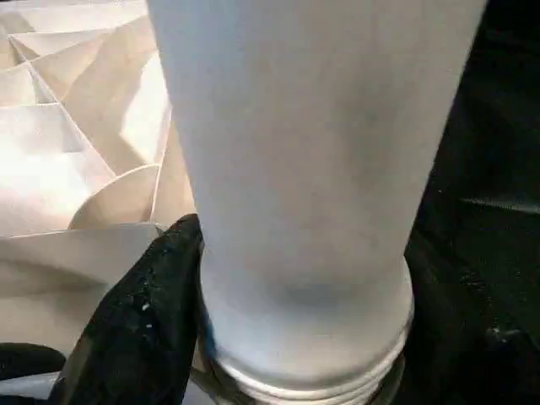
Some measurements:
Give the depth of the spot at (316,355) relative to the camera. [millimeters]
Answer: 70 millimeters or so.
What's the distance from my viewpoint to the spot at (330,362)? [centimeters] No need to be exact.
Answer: 7 centimeters.
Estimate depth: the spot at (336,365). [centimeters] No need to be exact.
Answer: 7 centimeters, roughly.
